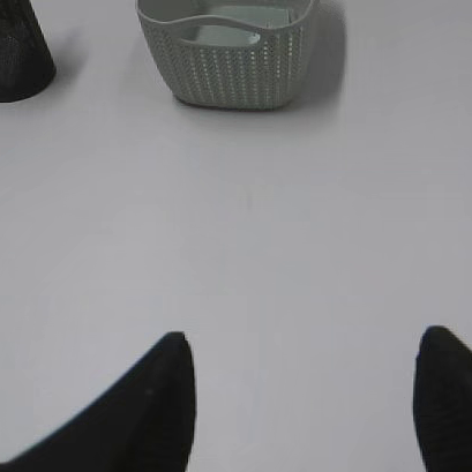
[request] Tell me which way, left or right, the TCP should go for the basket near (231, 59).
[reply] Left.
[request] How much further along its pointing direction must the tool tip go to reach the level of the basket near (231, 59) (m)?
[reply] About 0.391 meters.
